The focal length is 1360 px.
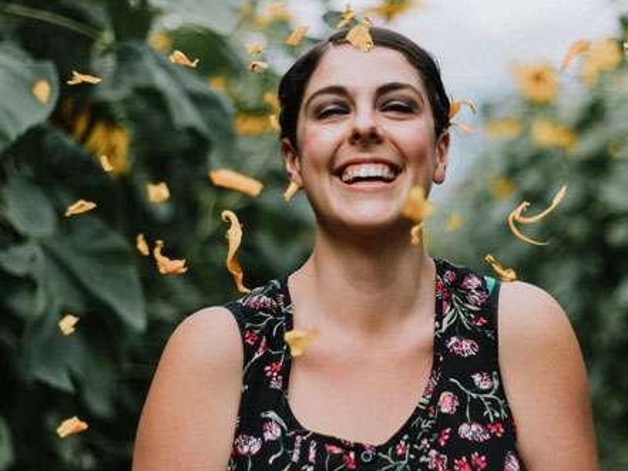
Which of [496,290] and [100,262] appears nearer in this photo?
[496,290]

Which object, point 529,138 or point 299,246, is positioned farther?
point 529,138

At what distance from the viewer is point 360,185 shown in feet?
5.02

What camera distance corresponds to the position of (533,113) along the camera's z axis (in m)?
6.08

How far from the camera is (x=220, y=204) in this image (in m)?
3.90

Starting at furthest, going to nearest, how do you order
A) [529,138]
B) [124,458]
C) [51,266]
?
[529,138], [124,458], [51,266]

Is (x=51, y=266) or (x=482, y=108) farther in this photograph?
(x=482, y=108)

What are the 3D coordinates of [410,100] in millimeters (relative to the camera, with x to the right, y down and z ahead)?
(112, -157, 1572)

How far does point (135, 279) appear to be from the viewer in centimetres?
249

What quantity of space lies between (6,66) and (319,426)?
3.16 ft

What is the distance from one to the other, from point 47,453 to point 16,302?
1.43ft

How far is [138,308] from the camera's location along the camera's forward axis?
8.11ft

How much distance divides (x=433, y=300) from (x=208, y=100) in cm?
120

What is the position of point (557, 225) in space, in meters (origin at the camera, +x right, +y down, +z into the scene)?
(1.02, -0.04, 5.65)

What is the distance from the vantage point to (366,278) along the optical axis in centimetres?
161

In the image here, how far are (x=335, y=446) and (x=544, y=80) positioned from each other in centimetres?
385

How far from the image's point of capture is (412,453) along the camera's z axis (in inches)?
60.3

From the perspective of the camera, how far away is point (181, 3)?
7.08 ft

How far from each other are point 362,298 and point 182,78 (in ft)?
4.03

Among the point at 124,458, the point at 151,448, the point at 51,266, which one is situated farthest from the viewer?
the point at 124,458

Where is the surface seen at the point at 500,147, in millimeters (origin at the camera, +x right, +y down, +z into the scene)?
(883, -418, 6399)

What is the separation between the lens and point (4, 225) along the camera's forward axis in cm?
258

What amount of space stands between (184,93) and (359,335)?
1.22 metres
